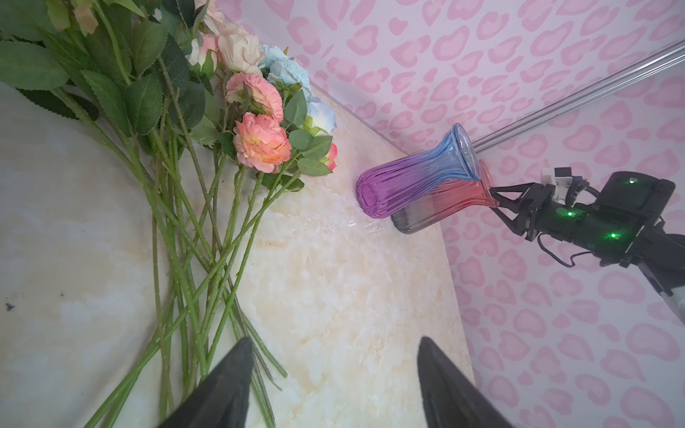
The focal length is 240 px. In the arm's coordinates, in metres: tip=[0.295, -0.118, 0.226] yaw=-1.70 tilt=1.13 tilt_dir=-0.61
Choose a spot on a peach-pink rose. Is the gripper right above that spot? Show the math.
Peach-pink rose: at (260, 140)
Where the gripper would land: (173, 348)
Error right in the picture ≈ 0.019 m
Error up in the picture ≈ 0.209 m
Picture right, in the arm's axes = (cos(yaw), sin(yaw)) = (cos(-1.70), sin(-1.70)) = (-0.129, -0.992)
Picture up, in the arm's axes = (-sin(yaw), cos(yaw)) = (0.992, -0.129)
Move = error right × picture right + error up × picture up = 0.019 × (-0.129, -0.992) + 0.209 × (0.992, -0.129) = (0.205, -0.046) m
Target = tip + move = (0.295, -0.118) + (0.205, -0.046) = (0.500, -0.164) m
Distance to move = √(0.205² + (-0.046)²) = 0.210 m
Lined up (within 0.02 m)? 0.210 ≥ 0.02, so no
